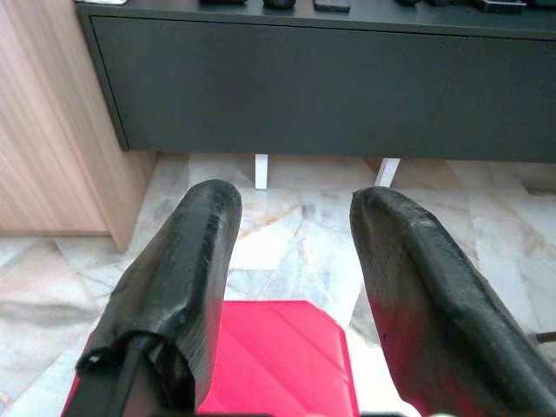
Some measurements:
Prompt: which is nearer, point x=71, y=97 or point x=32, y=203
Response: Point x=71, y=97.

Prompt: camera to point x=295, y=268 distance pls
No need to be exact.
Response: ~37 inches.

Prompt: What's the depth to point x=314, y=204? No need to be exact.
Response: ~44 inches.

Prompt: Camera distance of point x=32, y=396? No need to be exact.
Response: ~27 inches.

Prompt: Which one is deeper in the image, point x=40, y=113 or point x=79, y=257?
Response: Point x=79, y=257.

